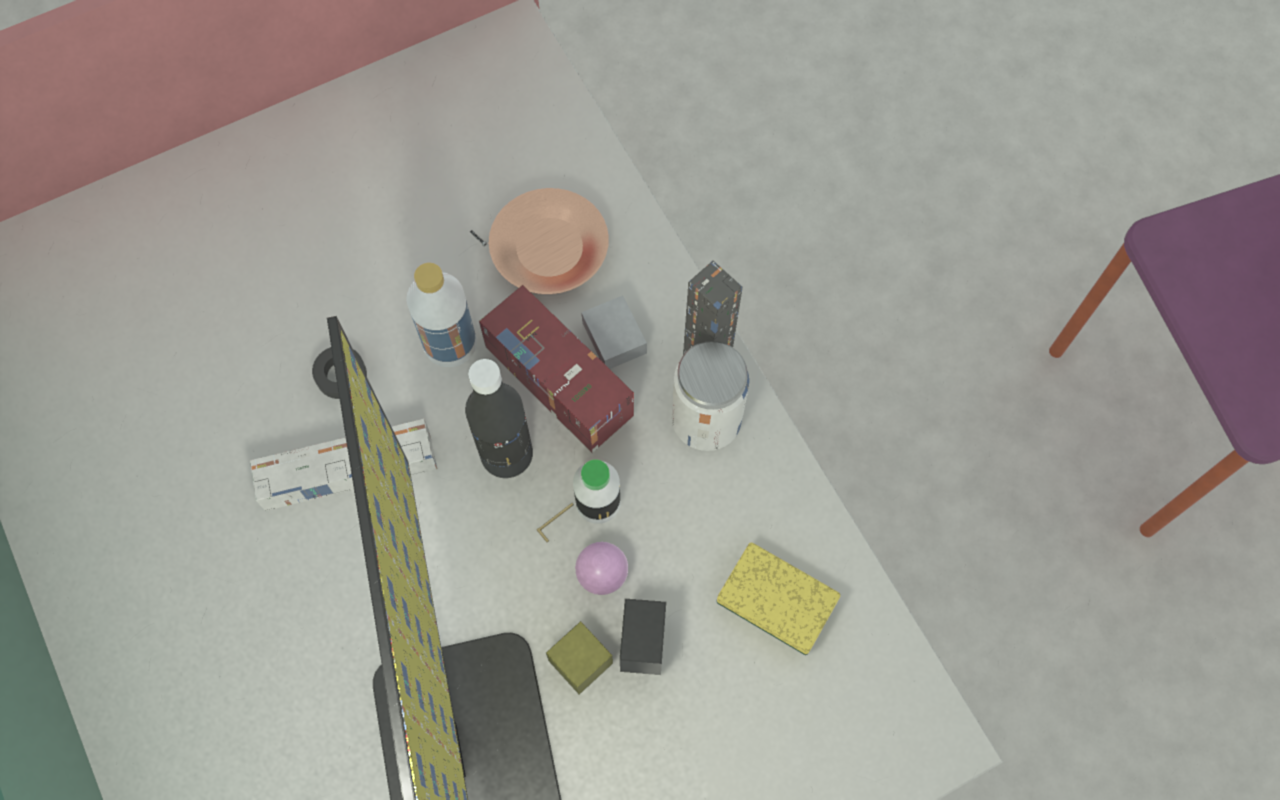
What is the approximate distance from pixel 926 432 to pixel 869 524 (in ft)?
0.710

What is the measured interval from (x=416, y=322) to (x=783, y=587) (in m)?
0.489

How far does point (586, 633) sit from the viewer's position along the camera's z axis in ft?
4.484

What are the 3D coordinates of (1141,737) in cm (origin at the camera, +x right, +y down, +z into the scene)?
(86.9, 58.5, 229.0)

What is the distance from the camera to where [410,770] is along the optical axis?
91.2 cm

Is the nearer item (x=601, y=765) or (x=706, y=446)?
(x=601, y=765)

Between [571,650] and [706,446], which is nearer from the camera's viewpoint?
[571,650]

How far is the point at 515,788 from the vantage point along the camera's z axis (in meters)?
1.347

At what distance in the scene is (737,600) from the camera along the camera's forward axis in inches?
55.27

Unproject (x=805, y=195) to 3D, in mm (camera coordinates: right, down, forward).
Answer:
(337, -416, 2691)

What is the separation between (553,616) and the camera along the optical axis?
142.3cm

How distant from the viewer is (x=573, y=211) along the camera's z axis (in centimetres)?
159.5

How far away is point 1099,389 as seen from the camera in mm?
2532

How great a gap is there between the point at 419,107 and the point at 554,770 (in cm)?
83.1

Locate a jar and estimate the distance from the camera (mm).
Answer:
(709,395), 1369 mm

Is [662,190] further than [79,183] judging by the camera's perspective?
Yes

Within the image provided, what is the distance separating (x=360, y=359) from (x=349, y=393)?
1.667 ft

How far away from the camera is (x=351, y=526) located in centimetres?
146.0
